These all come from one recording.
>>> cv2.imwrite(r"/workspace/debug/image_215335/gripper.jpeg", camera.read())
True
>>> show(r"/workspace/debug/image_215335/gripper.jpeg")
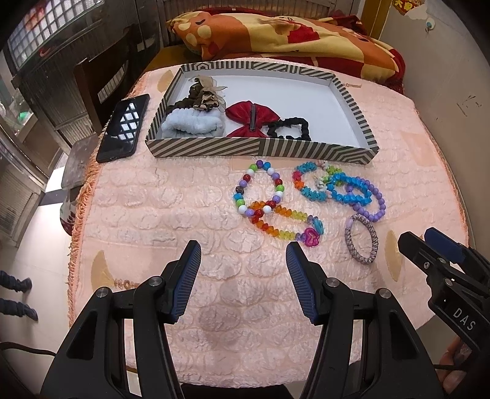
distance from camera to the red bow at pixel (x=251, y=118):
9.6 inches
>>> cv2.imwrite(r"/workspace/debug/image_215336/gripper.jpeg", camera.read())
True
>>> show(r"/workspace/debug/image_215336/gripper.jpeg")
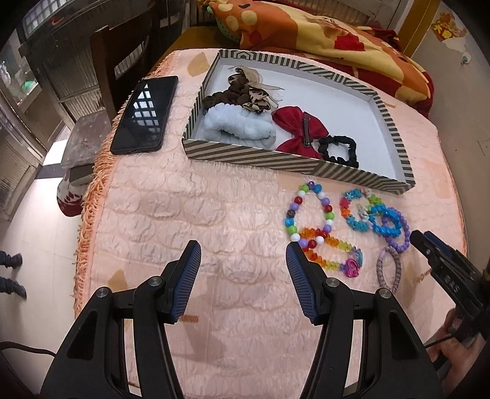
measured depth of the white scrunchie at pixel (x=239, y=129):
7.4 inches
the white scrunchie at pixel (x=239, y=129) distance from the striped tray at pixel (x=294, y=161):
2.6 inches
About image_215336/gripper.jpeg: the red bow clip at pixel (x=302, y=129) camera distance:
8.7 inches
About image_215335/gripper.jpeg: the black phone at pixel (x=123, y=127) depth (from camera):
10.1 inches
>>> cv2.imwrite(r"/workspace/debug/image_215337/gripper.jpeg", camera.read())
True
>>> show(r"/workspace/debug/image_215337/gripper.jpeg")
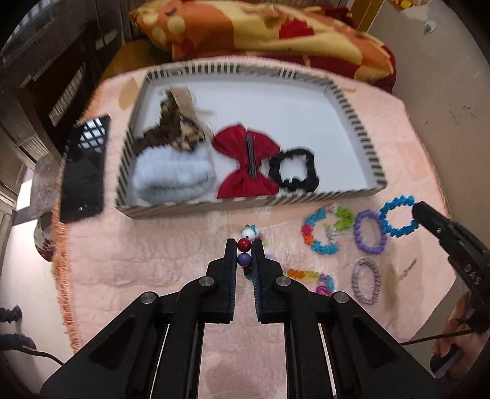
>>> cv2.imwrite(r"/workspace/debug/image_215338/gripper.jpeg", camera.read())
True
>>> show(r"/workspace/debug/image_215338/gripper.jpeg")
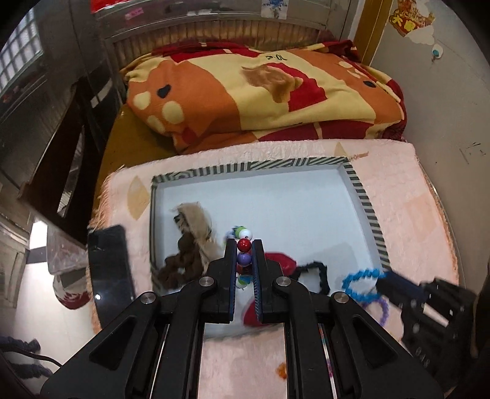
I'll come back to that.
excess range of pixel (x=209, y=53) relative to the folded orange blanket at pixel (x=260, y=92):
3.4 inches
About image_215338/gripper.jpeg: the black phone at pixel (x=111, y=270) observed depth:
8.2 inches
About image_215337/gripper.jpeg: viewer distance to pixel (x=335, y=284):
7.2 inches
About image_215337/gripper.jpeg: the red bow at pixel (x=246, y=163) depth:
7.9 inches
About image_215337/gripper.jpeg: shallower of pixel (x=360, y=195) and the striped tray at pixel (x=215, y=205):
the striped tray at pixel (x=215, y=205)
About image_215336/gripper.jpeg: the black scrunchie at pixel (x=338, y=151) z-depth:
9.2 inches
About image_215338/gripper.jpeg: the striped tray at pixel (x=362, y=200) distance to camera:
10.6 inches
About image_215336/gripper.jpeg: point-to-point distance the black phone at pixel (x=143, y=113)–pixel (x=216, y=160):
5.3 inches
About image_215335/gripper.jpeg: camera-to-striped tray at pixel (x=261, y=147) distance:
8.7 inches
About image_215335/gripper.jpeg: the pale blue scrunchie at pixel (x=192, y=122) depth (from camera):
8.7 inches
